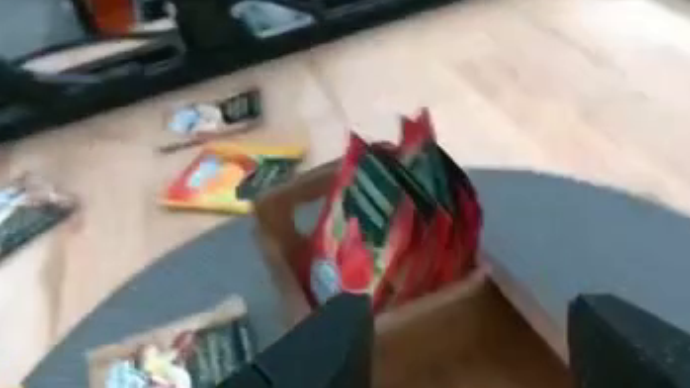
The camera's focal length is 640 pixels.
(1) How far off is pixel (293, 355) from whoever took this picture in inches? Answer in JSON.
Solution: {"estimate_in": 3.0}
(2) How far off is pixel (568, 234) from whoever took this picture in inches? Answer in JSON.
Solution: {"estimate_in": 12.2}
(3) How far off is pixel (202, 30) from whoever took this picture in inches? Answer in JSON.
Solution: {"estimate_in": 21.0}
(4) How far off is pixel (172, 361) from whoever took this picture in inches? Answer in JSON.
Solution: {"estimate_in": 11.9}
